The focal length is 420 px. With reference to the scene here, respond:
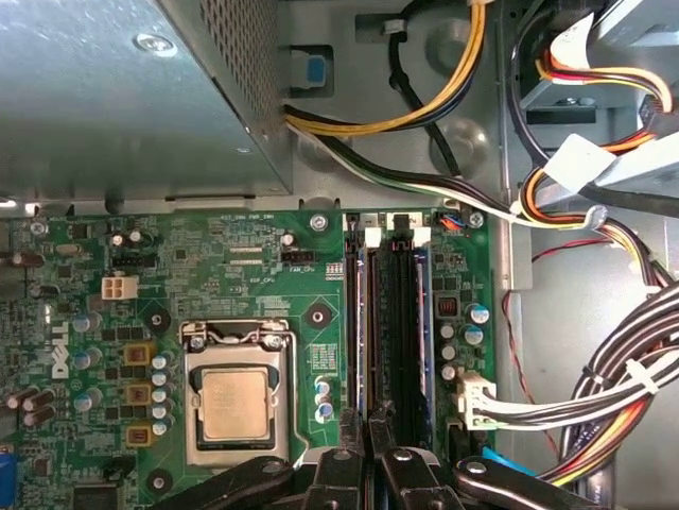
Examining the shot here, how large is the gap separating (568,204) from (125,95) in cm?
15.7

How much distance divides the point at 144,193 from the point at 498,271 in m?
0.171

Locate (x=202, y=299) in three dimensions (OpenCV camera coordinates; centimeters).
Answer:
(-6.3, 1.8, 19.5)

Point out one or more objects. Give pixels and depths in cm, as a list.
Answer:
- green motherboard (245,256): 19.6 cm

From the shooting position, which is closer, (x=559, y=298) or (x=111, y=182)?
(x=111, y=182)

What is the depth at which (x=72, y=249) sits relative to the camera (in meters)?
0.196

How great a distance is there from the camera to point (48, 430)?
0.639 feet

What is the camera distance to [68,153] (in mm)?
130

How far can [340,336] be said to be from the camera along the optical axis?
0.623 feet

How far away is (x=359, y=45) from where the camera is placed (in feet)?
0.686

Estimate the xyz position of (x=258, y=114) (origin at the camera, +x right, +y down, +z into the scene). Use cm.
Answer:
(-2.4, -4.4, 12.7)

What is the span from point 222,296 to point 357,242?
6.8 centimetres

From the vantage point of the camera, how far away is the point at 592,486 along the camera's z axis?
14.1 centimetres

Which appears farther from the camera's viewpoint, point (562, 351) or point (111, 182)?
point (562, 351)

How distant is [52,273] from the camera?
0.647 ft

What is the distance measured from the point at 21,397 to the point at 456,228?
8.16 inches

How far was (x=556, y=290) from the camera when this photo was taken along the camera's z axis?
209 millimetres

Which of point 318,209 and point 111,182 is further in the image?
point 318,209
